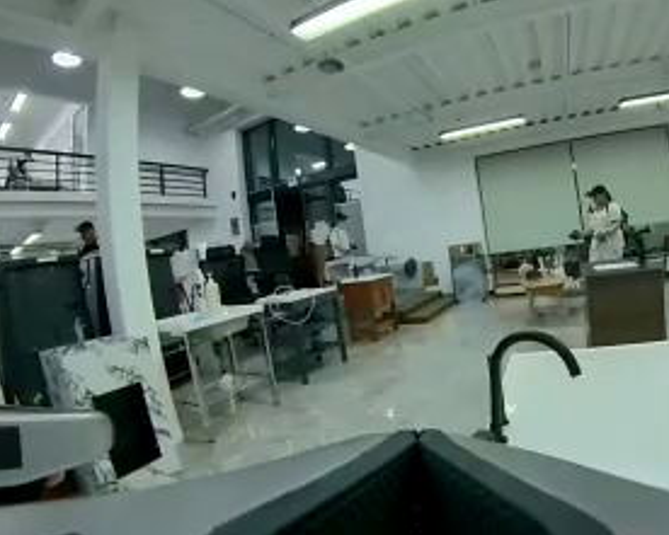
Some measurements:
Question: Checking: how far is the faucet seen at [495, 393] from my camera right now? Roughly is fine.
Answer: About 0.7 m

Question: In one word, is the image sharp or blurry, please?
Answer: Blurry

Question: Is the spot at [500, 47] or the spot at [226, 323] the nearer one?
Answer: The spot at [226, 323]

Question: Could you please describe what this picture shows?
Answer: It shows a large, bright indoor workspace with white walls, tables, a few people in the background and part of a dark device in the foreground.

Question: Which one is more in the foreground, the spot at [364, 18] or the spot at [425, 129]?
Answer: The spot at [364, 18]

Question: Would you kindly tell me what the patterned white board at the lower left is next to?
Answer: It is next to the white pillar.

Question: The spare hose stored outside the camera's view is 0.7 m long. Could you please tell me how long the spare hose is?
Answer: 0.7 m long

